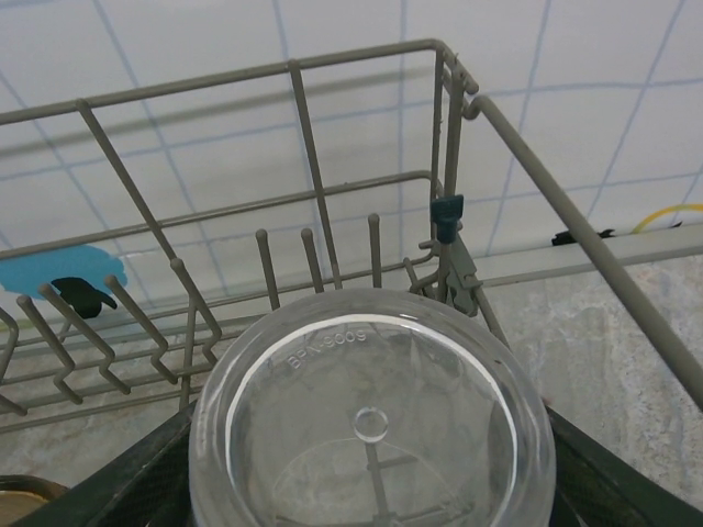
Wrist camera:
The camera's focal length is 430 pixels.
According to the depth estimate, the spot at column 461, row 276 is 19 cm from the camera.
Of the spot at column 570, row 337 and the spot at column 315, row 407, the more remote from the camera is the spot at column 570, row 337.
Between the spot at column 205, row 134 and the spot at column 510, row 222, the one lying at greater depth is the spot at column 510, row 222.
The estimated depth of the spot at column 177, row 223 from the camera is 27 cm.
